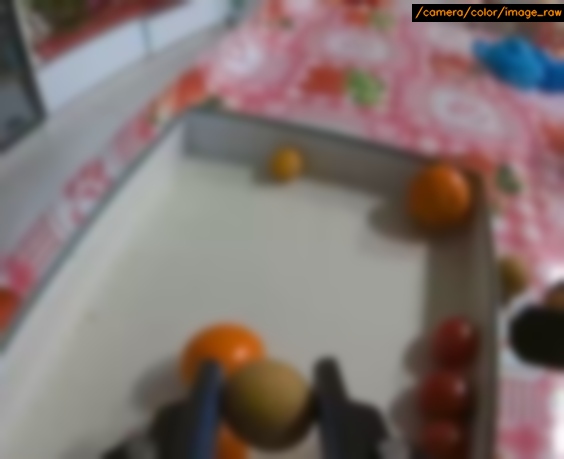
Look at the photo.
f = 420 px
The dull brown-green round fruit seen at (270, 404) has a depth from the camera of 101 millimetres.
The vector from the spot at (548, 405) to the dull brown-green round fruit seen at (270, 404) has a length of 170 millimetres.
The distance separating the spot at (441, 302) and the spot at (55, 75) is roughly 1528 millimetres.
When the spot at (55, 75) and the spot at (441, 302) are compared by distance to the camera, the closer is the spot at (441, 302).
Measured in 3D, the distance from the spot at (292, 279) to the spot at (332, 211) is 60 millimetres.
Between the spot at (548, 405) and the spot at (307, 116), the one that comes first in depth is the spot at (548, 405).
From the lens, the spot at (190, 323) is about 204 millimetres away.
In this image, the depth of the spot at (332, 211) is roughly 265 millimetres.
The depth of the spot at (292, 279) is 227 millimetres.
